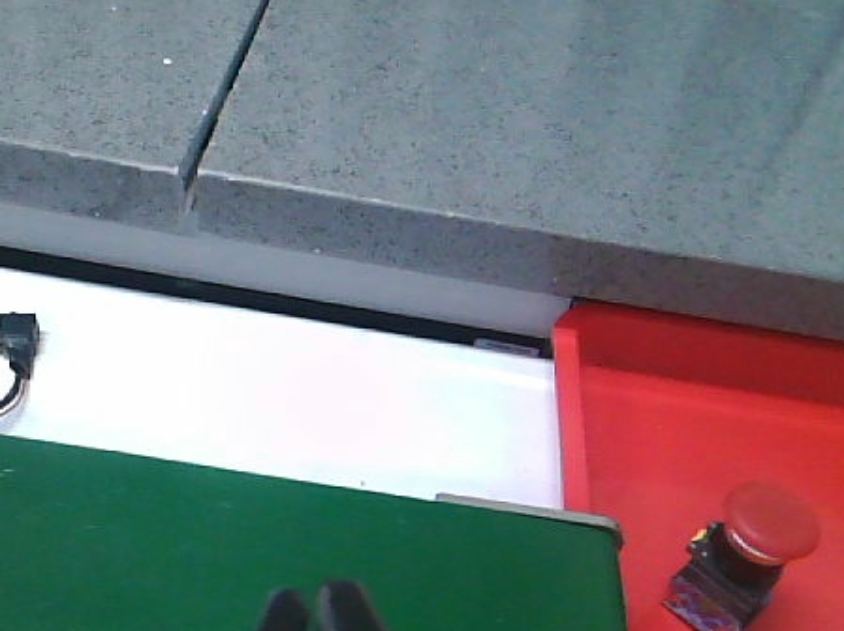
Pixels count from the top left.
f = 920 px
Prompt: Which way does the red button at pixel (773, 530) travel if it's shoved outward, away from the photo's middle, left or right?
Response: right

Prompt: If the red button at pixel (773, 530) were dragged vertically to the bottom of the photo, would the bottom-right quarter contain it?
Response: yes

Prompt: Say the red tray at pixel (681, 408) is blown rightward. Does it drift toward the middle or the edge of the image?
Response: the edge

